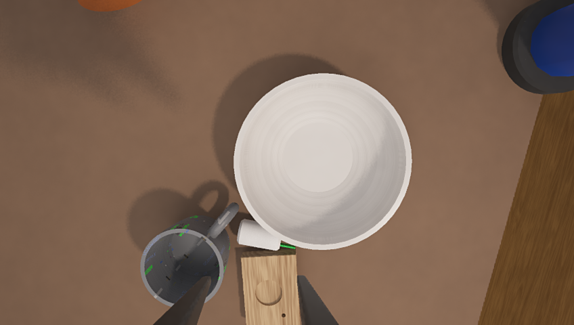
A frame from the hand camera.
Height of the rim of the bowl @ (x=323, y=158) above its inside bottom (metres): 0.052 m
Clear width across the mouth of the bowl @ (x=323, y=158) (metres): 0.145 m
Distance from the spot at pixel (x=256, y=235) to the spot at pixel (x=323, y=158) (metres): 0.102 m
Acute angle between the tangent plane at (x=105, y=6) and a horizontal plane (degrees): 90°
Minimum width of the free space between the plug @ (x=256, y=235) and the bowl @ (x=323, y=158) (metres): 0.013 m
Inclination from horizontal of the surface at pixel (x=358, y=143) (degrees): 33°
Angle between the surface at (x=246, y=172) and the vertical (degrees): 20°
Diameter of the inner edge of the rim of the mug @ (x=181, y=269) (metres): 0.067 m
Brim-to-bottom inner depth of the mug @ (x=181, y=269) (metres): 0.056 m
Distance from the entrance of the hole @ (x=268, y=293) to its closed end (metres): 0.004 m
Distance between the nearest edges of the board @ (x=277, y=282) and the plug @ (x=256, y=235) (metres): 0.005 m
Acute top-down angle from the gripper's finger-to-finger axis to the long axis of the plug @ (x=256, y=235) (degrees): 10°
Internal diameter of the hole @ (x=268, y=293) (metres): 0.028 m
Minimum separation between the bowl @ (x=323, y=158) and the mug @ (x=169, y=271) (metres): 0.012 m
